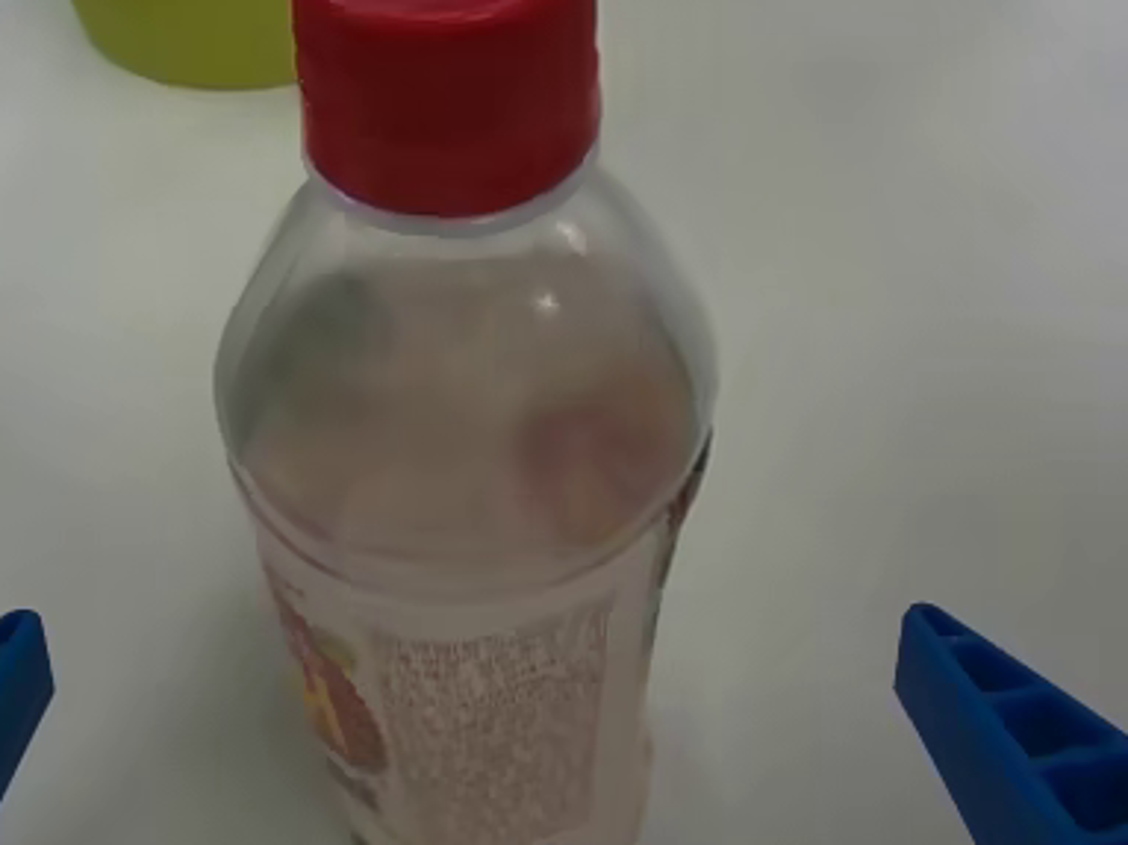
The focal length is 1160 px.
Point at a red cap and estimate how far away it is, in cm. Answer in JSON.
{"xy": [443, 48], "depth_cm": 10.3}
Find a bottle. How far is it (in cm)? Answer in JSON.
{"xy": [469, 434], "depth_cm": 13.3}
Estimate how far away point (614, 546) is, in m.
0.146
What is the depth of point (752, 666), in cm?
28.4
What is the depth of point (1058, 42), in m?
0.461
